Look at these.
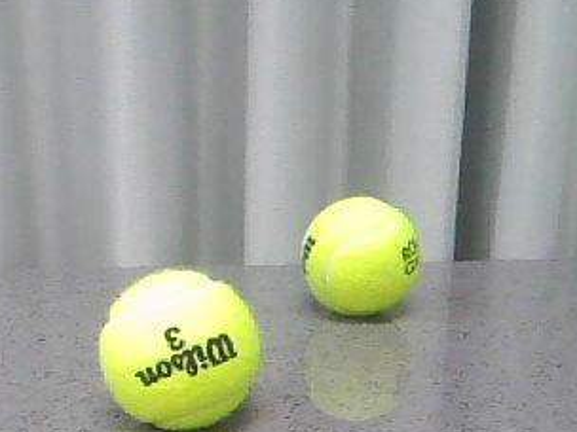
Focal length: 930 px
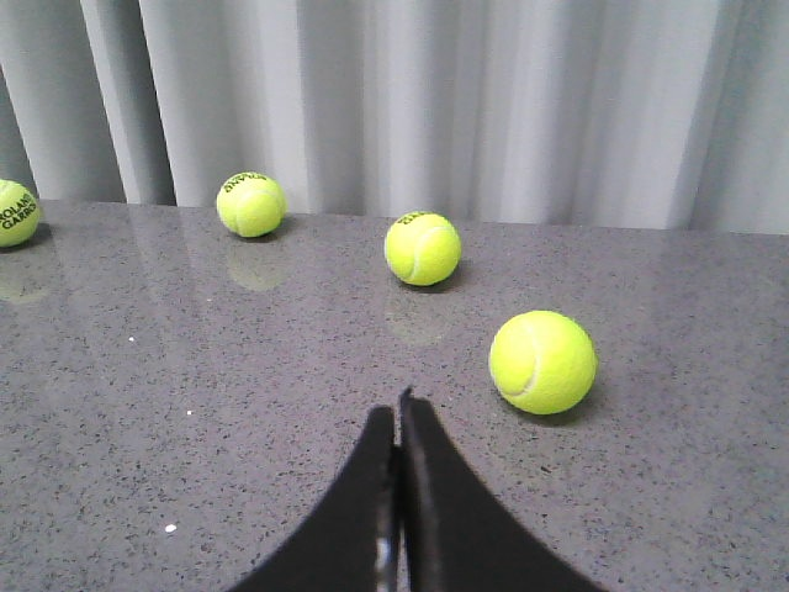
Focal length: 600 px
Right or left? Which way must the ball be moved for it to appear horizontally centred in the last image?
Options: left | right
left
